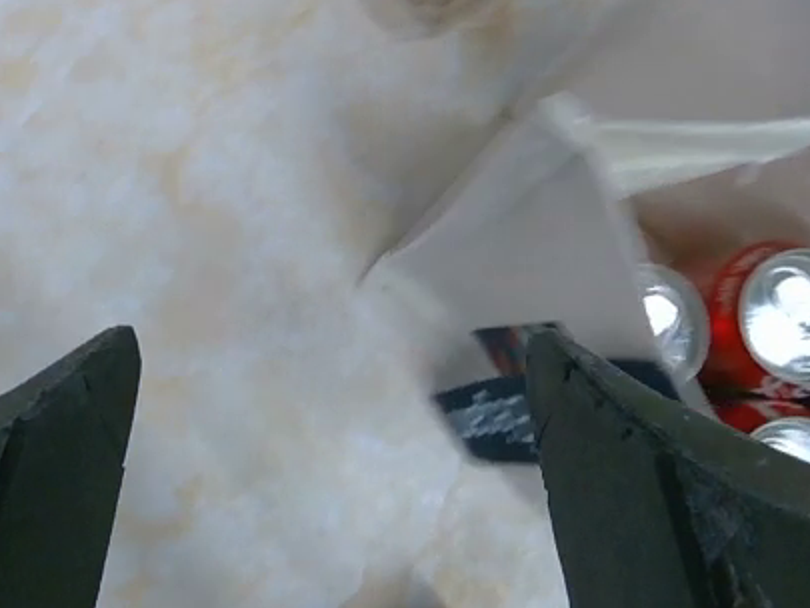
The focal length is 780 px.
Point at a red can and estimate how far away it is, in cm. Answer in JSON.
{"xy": [791, 309], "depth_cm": 30.5}
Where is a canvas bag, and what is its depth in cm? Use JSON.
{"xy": [795, 27], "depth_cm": 19.0}
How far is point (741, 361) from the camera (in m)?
0.31
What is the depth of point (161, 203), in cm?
42.1
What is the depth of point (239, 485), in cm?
40.4
